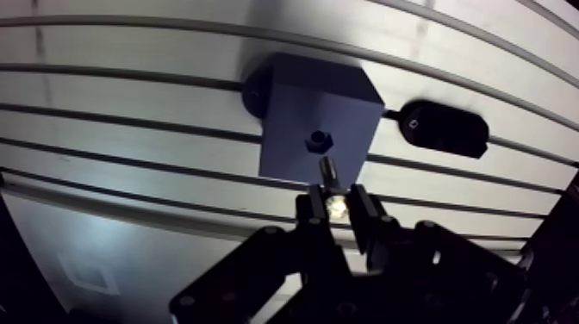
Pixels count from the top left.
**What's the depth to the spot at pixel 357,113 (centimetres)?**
21.3

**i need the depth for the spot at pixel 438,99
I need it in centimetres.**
27.8

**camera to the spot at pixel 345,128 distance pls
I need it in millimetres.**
220

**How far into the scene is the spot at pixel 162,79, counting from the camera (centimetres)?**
27.6

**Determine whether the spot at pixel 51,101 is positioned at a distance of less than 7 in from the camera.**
no

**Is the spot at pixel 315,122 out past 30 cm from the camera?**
no

